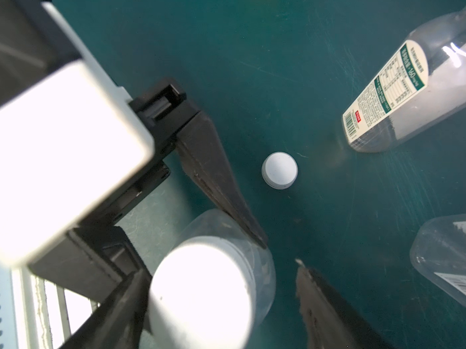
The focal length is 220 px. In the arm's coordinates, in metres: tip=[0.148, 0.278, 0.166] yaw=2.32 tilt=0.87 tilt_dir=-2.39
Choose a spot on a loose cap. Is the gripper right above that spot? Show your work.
Loose cap: pixel (279, 170)
Going straight down, the gripper lands at: (219, 285)
Error right in the picture: about 0.071 m
Error up in the picture: about 0.100 m
Picture right, in the arm's axes = (cos(yaw), sin(yaw)) = (cos(2.32), sin(2.32)) = (-0.681, 0.732)
Picture up, in the arm's axes = (-sin(yaw), cos(yaw)) = (-0.732, -0.681)
Move = error right * picture right + error up * picture up = 0.071 * (-0.681, 0.732) + 0.100 * (-0.732, -0.681) = (-0.122, -0.016) m
New position = tip + move = (0.148, 0.278) + (-0.122, -0.016) = (0.026, 0.262) m
Length of the move = sqrt((-0.122)^2 + (-0.016)^2) = 0.123 m
Lined up (within 0.02 m)? 0.123 >= 0.02, so no
